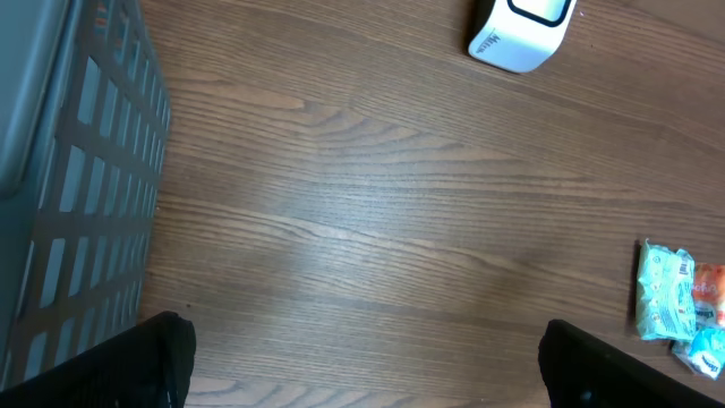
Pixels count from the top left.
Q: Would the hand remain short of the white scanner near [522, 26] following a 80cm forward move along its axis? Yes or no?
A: no
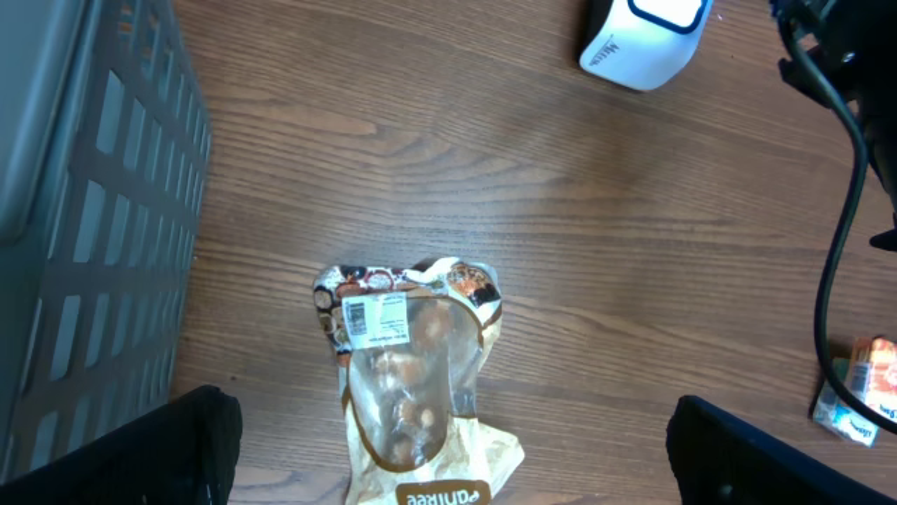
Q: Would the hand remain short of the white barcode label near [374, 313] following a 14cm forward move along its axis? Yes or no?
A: yes
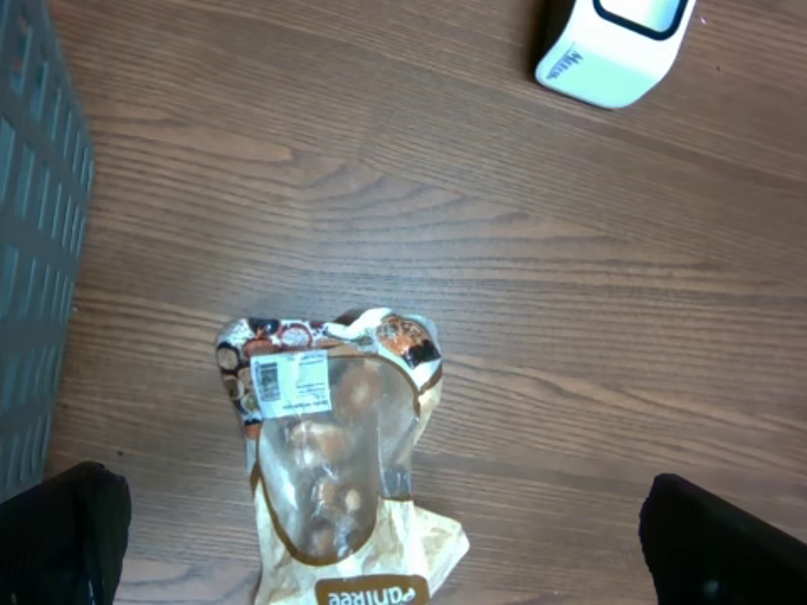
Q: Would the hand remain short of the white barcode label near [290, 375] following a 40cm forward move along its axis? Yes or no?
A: no
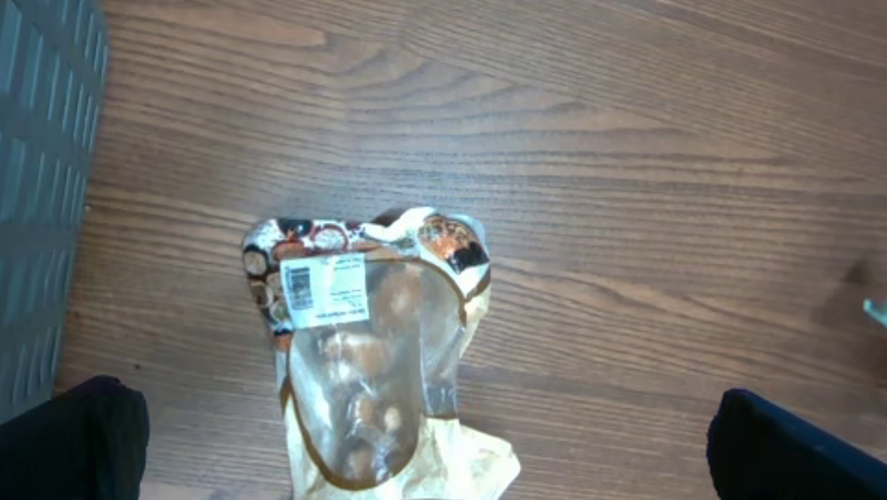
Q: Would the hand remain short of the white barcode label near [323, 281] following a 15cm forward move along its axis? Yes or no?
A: yes
